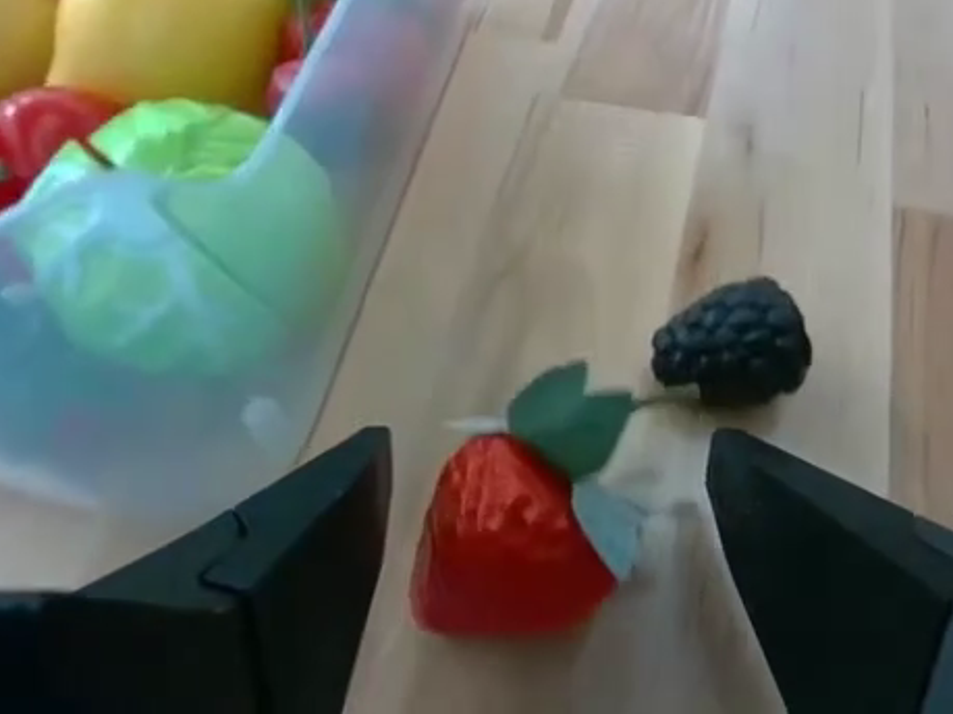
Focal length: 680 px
Which half of the frame is the worse place to drop a tool that must not touch the blackberry at (729, 341), right or left?
(A) right
(B) left

A

Treating the picture as a map oriented with south at the top, which is further south: the blackberry at (729, 341) or the red strawberry at (503, 536)?
(A) the red strawberry
(B) the blackberry

B

In this frame rotated by 180 degrees, is the blackberry at (729, 341) to the right or left of the red strawberry at (503, 536)?
(A) left
(B) right

A

